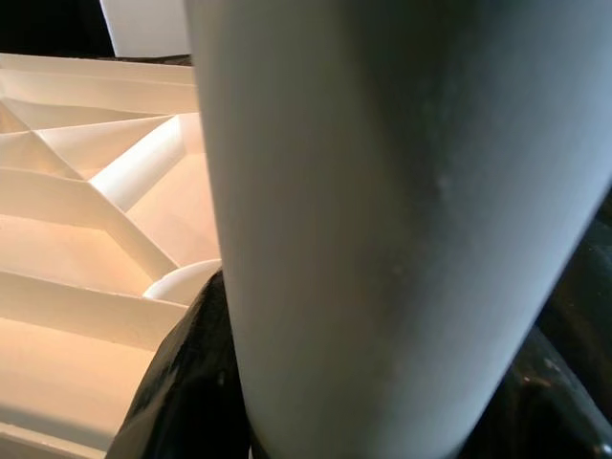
Work out how far point column 405, row 219 is from the camera's viewpoint. Report lengths in inches.
Answer: 1.8 in.
Estimate the camera's range to point column 127, row 31. Report lengths in inches.
Answer: 18.7 in.
Distance of point column 185, row 338 from the lens in inches?
Answer: 2.5 in.
If I'm looking through this camera, how far away is point column 378, row 126 in inches?
Answer: 1.7 in.
